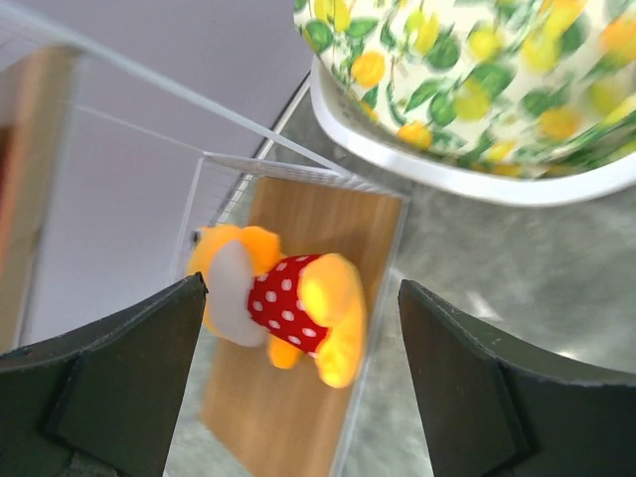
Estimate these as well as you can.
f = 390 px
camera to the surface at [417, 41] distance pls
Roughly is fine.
231 mm
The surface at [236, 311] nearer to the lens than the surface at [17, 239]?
No
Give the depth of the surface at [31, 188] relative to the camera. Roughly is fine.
140 mm
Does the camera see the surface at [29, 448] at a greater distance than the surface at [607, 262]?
No
